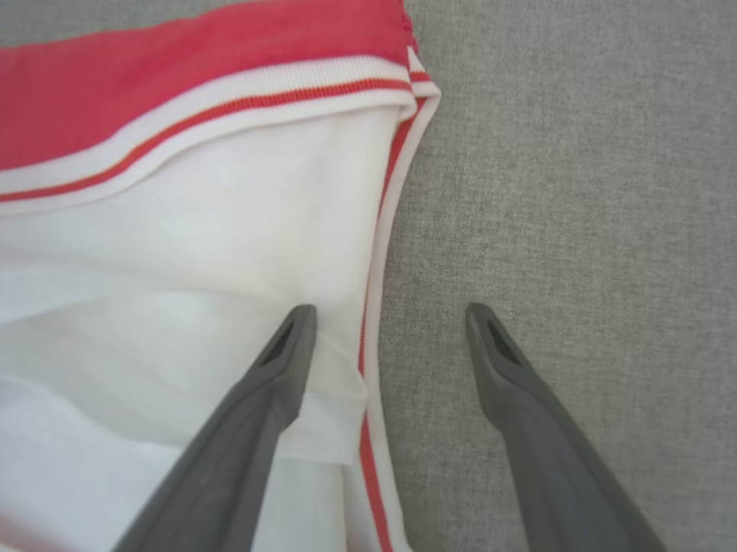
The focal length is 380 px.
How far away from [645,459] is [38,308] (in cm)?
17.5

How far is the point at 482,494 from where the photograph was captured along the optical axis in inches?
4.01

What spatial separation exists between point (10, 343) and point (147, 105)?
0.076 m

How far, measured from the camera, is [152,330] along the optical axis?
0.356ft

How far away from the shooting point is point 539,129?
11.4 centimetres

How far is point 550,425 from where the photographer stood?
0.216ft

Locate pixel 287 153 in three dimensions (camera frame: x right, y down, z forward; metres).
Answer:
(-0.022, -0.034, 0.107)

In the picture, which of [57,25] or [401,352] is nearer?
[401,352]

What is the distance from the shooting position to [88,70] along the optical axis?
4.51 inches

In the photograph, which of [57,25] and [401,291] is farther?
[57,25]

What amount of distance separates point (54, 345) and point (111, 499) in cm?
4.4

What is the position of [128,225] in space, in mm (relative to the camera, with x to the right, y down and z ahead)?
(-68, -15, 113)

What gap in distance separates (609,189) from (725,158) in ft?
0.139

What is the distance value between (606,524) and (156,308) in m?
0.112

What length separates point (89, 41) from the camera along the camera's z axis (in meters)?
0.117

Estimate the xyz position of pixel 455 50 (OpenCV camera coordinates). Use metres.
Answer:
(0.029, -0.075, 0.121)

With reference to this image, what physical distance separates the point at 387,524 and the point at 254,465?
0.162 ft

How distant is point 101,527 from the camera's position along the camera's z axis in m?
0.101

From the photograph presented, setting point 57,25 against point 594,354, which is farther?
point 57,25

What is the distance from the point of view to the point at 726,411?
99mm

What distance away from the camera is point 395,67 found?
0.332 ft
